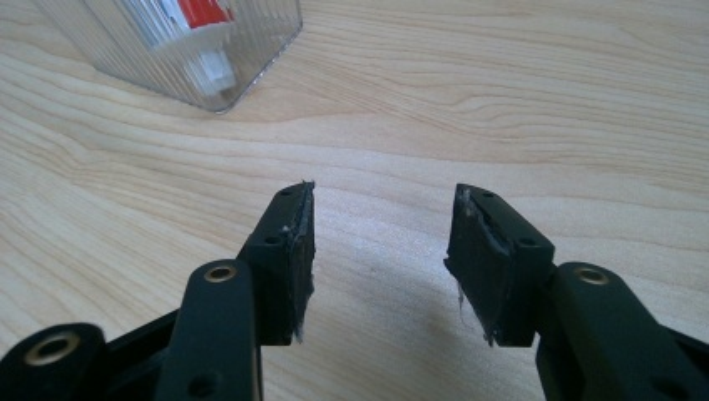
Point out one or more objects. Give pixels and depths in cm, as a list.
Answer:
- cup [193, 57]: 14.9 cm

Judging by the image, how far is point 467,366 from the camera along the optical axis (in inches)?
4.46

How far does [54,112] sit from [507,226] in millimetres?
228

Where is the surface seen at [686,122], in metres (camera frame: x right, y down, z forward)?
(0.140, -0.033, 0.152)

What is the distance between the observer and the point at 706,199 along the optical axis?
0.441 feet

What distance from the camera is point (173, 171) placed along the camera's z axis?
0.534ft

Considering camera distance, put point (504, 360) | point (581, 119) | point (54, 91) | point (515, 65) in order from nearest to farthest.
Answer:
point (504, 360)
point (581, 119)
point (515, 65)
point (54, 91)

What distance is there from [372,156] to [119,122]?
130 millimetres

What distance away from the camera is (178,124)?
17.7 centimetres

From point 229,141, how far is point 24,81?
0.467 ft

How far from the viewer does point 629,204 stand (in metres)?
0.136

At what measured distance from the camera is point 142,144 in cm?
17.3

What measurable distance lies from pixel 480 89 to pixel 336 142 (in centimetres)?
7.3

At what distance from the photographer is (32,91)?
201 mm

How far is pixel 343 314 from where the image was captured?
0.125m

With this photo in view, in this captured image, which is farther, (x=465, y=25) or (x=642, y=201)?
(x=465, y=25)

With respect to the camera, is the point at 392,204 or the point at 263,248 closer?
the point at 263,248

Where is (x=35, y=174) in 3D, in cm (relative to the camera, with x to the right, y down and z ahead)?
(-14.9, -1.2, 17.0)
